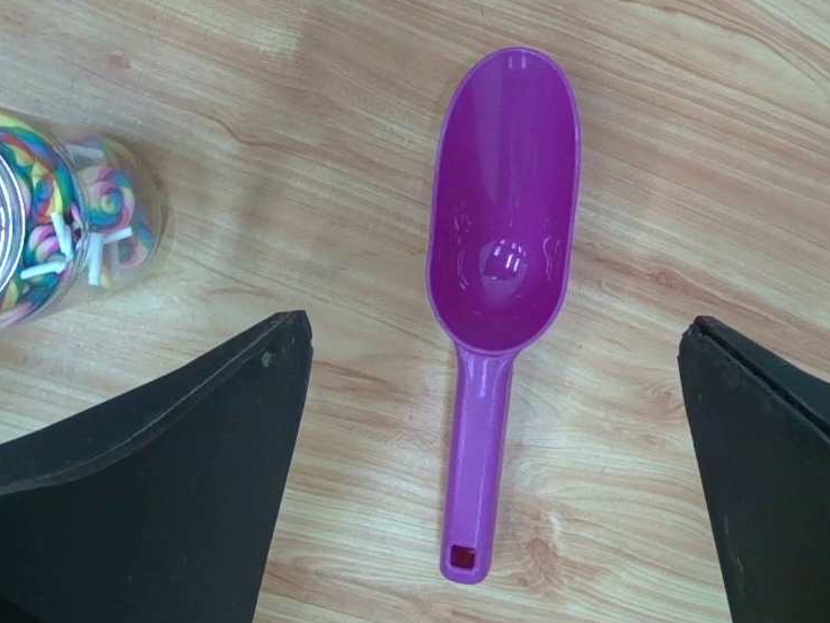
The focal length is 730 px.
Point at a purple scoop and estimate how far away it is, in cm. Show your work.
Location: (509, 201)
Edge pixels: (466, 584), (519, 47)
Apparent span = sqrt((519 - 466)^2 + (584 - 47)^2) = 540 px
True span: about 23.5 cm
Depth = focal length * true span / apparent span = 730 * 23.5 / 540 = 31.8 cm
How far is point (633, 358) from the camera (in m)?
0.350
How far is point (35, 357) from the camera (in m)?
0.312
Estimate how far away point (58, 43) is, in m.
0.307
